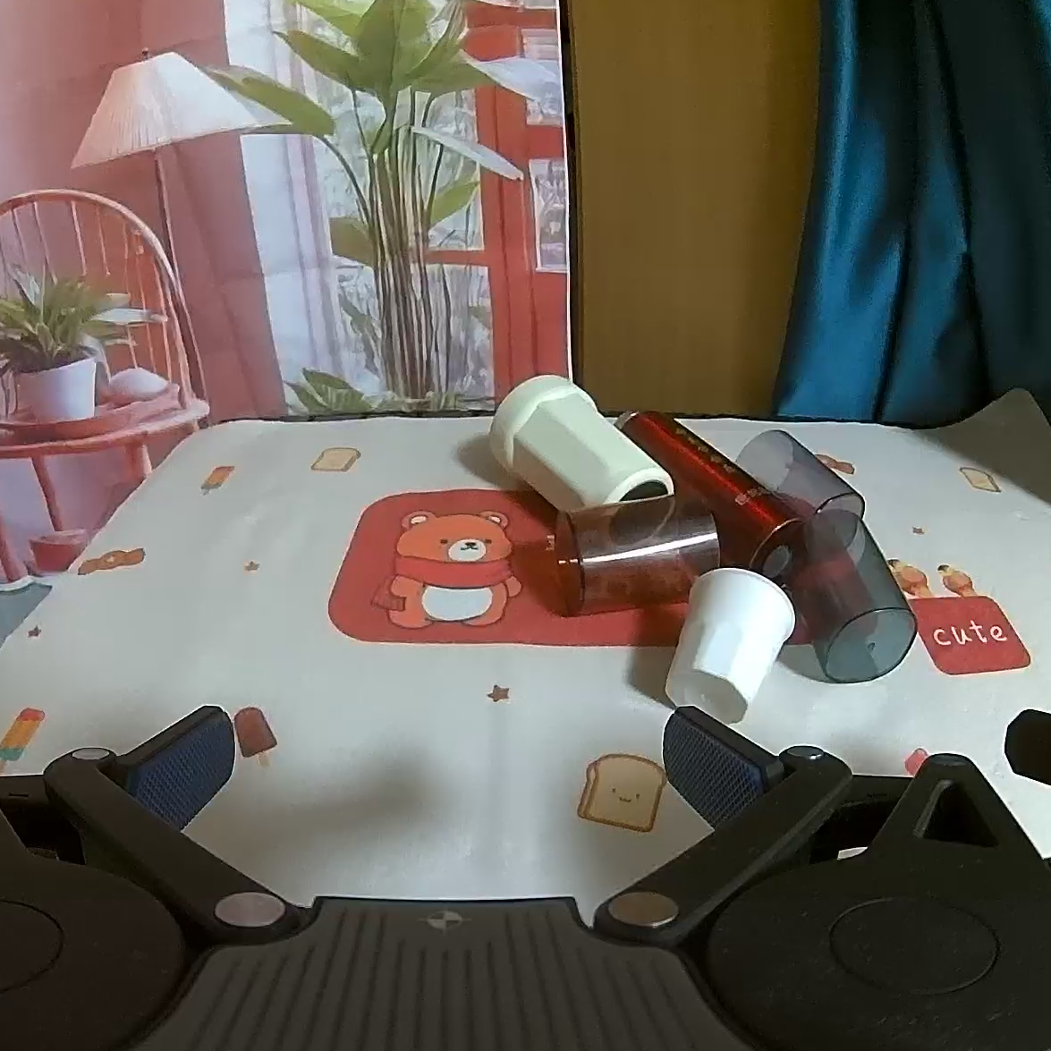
closest to cam between the glossy red cylindrical cup @ (623, 555) and the white cup @ (737, 628)?
white cup
What would you say the width of the glossy red cylindrical cup @ (623, 555) is? (in millimetres) A rough figure will do. Leave out the unit.
65
